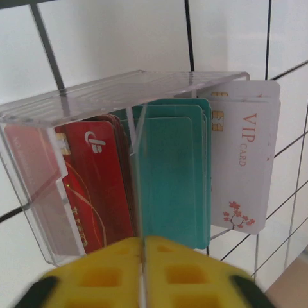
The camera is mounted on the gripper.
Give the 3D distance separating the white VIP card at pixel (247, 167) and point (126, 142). Roughly 7.4 cm in a straight line.
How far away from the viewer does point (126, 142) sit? That's 11.0 cm.
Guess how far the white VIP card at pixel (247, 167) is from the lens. It's 14.5 cm away.
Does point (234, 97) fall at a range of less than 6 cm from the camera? no
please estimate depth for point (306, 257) 56.8 cm or so.
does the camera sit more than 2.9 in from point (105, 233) yes
